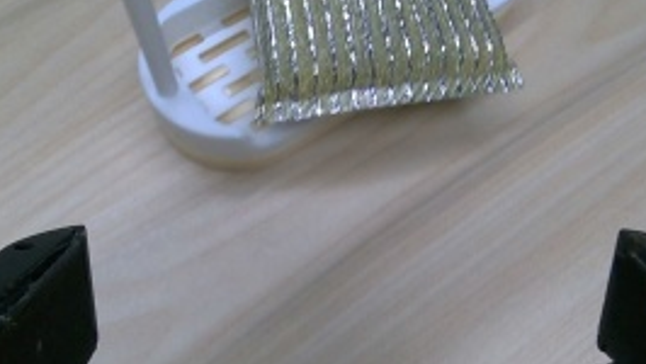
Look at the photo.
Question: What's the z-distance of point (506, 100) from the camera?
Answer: 0.218 m

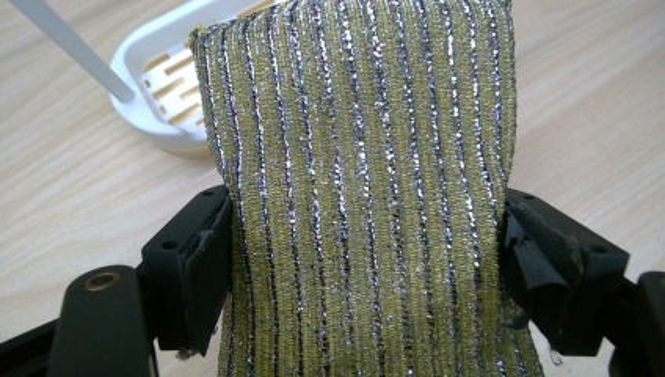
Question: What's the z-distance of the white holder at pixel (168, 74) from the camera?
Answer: 0.171 m

